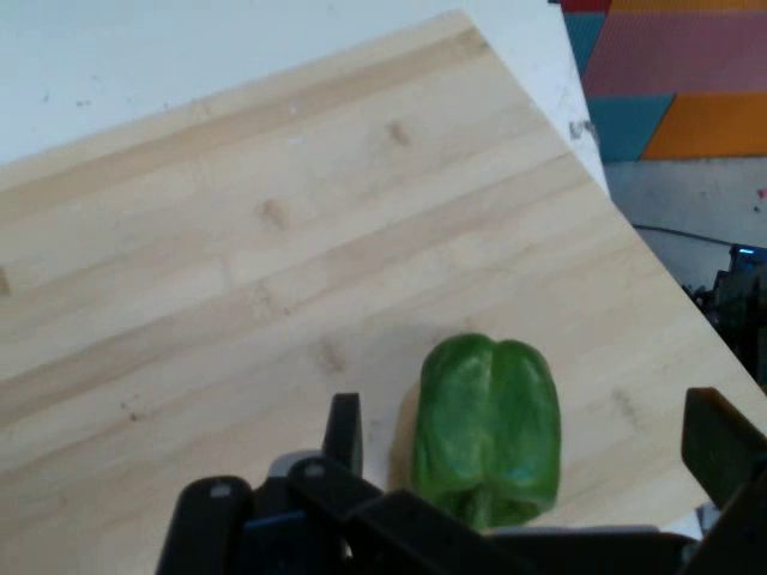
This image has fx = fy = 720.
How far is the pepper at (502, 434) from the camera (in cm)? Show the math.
Real size: about 6.3 cm
Edge pixels: (414, 426), (561, 440)
Size in pixels = sqrt((561 - 414)^2 + (440 - 426)^2) = 148 px
Depth = focal length * real size / size in pixels = 720 * 6.3 / 148 = 30.6 cm
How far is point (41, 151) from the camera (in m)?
0.45
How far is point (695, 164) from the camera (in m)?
1.19
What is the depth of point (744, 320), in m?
0.69
